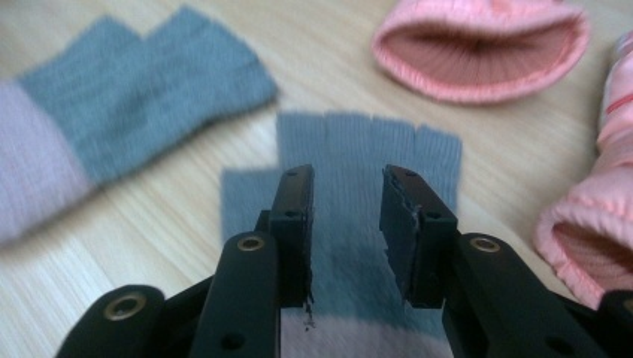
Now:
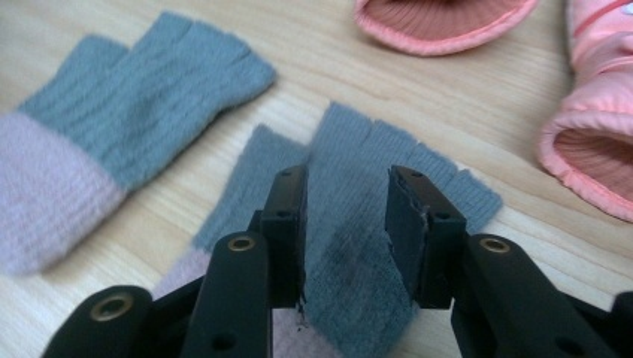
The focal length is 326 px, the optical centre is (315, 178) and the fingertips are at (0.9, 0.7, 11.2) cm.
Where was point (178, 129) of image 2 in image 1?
[162, 129]
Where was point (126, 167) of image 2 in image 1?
[99, 159]
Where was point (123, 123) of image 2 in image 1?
[108, 113]
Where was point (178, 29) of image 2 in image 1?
[193, 25]
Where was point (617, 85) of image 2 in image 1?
[631, 186]
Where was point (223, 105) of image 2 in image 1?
[213, 113]
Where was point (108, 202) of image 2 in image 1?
[73, 191]
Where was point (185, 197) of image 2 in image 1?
[154, 202]
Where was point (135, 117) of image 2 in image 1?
[122, 109]
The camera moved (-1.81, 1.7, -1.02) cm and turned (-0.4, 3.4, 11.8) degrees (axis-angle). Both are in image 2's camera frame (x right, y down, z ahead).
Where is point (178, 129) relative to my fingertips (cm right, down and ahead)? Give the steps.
In image 1: (162, 129)
Lens distortion: small
Without the rotation = (162, 129) rotated by (0.4, -3.4, -11.8) degrees = (130, 161)
Shift in x = 130 - 178 = -48 px
Pixels from centre = 130 - 315 = -185 px
Depth = (focal length * move right - pixels from centre * move ahead) / shift = (326 * (-1.81) - (-185) * (-1.02)) / (-48) = (-590.06 - 188.7) / (-48) = -778.76 / (-48) = 16.2 cm
Right of the camera = (x - centre x) * depth / focal length = (178 - 315) * 16.2 / 326 = -6.8 cm
Down from the camera = (y - centre y) * depth / focal length = (129 - 178) * 16.2 / 326 = -2.4 cm
Offset = (right, down, depth) - fingertips = (-6.8, -2.4, 16.2) - (0.9, 0.7, 11.2) = (-7.7, -3.1, 5.0) cm
Is that point where the fingertips would close? no
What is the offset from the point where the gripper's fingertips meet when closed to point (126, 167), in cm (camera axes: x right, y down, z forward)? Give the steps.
In image 1: (99, 159)
Lens distortion: small
Without the rotation = (99, 159) rotated by (0.4, -3.4, -11.8) degrees = (71, 204)
Shift in x = 71 - 126 = -55 px
Pixels from centre = 71 - 315 = -244 px
Depth = (focal length * move right - pixels from centre * move ahead) / shift = (326 * (-1.81) - (-244) * (-1.02)) / (-55) = (-590.06 - 248.88) / (-55) = -838.94 / (-55) = 15.3 cm
Right of the camera = (x - centre x) * depth / focal length = (126 - 315) * 15.3 / 326 = -8.9 cm
Down from the camera = (y - centre y) * depth / focal length = (167 - 178) * 15.3 / 326 = -0.5 cm
Offset = (right, down, depth) - fingertips = (-8.9, -0.5, 15.3) - (0.9, 0.7, 11.2) = (-9.8, -1.2, 4.1) cm
Is that point where the fingertips would close? no
